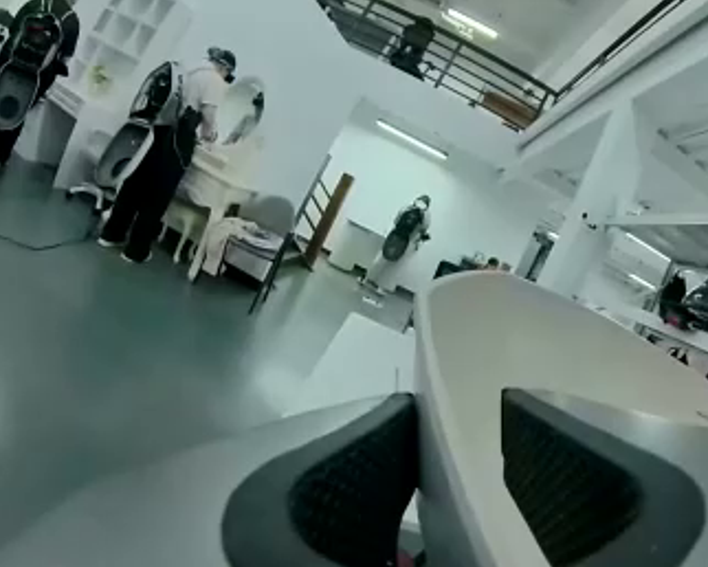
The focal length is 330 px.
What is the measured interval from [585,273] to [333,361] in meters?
1.508

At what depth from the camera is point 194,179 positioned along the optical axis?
7.984 ft

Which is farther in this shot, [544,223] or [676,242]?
[544,223]

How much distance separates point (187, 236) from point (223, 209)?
1.316 feet

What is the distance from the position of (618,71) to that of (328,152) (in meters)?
2.355

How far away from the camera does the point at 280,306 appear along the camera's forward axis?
9.508ft

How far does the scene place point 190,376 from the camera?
1.669m

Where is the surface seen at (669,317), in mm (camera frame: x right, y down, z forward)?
(987, 150, 762)

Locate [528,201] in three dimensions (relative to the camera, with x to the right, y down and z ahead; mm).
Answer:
(2784, -1316, 4724)

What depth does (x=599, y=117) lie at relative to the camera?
1.735 m

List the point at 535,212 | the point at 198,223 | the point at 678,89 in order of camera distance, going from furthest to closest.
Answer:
1. the point at 535,212
2. the point at 198,223
3. the point at 678,89

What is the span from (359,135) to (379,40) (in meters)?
1.460

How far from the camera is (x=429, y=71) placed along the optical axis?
13.361 ft

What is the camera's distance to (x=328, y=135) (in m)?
2.703

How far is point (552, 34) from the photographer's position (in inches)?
183.52

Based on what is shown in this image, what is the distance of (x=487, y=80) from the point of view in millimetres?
3868

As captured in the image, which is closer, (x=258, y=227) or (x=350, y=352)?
(x=350, y=352)

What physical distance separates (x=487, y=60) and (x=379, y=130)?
200.6 centimetres

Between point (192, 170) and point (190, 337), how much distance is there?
1261mm

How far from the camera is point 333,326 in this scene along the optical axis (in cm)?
299.5

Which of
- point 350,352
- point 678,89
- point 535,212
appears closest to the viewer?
point 350,352

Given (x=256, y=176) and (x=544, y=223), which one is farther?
(x=544, y=223)

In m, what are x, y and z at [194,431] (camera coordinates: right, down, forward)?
(-0.686, 0.622, 1.385)
